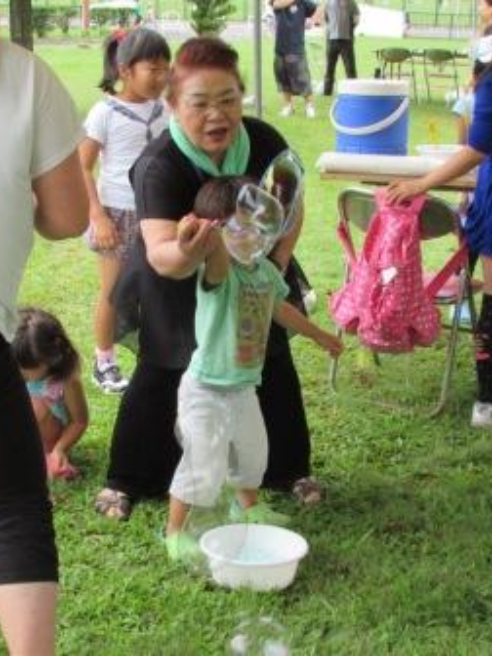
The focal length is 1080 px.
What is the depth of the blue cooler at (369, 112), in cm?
432.8
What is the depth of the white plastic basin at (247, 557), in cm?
285.0
